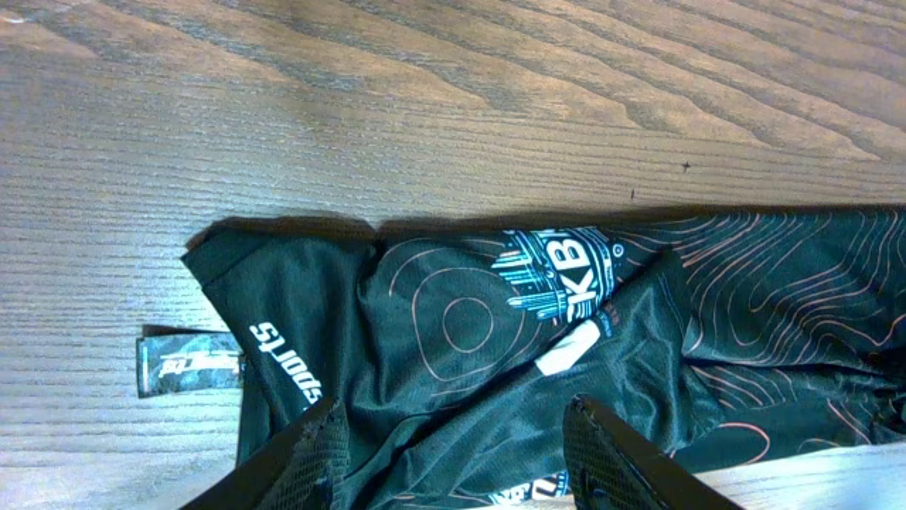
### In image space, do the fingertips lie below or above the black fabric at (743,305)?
Below.

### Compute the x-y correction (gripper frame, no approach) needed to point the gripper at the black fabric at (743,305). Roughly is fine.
19 centimetres right and 9 centimetres down.

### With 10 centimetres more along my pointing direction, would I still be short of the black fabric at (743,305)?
Yes.

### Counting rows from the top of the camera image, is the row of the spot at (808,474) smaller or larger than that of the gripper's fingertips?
Larger.

